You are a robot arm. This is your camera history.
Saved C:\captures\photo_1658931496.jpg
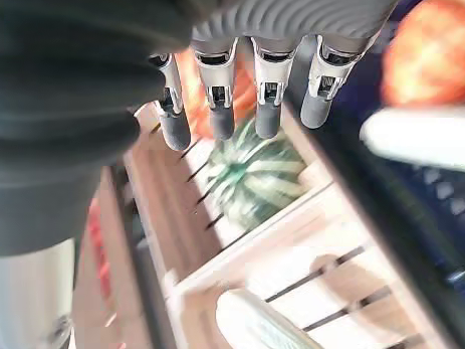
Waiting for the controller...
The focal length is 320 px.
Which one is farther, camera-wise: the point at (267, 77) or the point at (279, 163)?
The point at (279, 163)
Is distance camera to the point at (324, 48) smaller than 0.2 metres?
Yes
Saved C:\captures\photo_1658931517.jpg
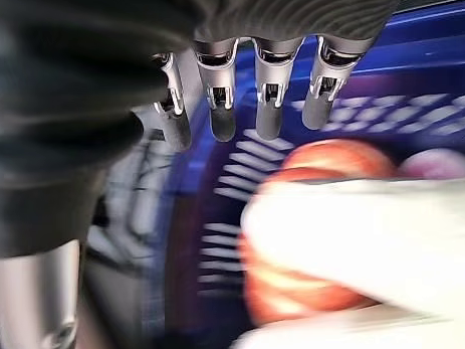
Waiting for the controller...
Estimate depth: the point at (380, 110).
0.250 metres
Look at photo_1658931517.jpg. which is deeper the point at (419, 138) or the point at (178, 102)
The point at (419, 138)
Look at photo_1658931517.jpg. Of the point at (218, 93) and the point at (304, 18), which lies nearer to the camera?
The point at (304, 18)
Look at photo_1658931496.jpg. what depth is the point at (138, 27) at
0.055 metres
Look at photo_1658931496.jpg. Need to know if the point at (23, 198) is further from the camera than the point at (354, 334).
No
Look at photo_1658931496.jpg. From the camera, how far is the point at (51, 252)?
0.061 metres
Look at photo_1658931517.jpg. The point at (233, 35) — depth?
0.081 metres
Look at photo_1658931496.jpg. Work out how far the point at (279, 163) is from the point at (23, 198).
0.445 metres
